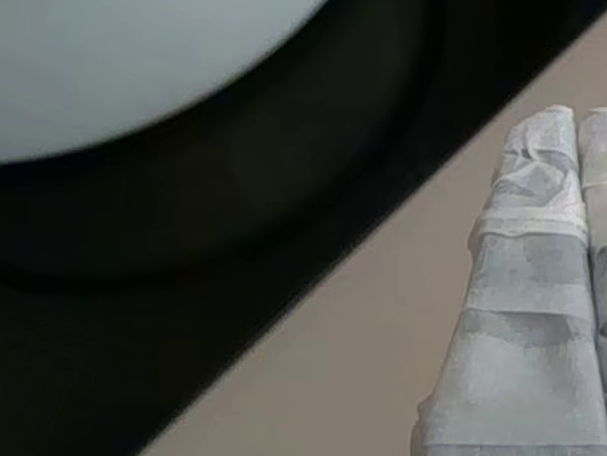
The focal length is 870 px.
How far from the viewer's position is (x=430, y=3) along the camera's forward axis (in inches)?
14.69

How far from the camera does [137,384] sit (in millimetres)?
327

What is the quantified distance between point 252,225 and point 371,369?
74mm

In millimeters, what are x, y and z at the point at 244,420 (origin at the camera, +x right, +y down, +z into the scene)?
(-19, 66, 313)

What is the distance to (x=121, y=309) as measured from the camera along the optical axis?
34.1 cm

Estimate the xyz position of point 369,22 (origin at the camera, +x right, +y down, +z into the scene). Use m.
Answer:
(0.028, -0.088, 0.376)

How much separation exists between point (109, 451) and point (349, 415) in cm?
8.1

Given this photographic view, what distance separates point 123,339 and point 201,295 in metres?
0.030

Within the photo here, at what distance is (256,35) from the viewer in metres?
0.352

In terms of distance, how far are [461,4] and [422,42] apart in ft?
0.083

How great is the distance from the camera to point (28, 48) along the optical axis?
1.003ft

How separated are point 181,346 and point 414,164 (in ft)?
0.356

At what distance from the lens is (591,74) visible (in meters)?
0.339

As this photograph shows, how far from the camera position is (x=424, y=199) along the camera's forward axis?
1.095 ft

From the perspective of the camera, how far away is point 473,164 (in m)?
0.334

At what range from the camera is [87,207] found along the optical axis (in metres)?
0.364

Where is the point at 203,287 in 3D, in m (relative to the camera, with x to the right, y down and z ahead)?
(-0.035, 0.022, 0.338)

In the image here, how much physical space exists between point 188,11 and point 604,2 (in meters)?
0.170
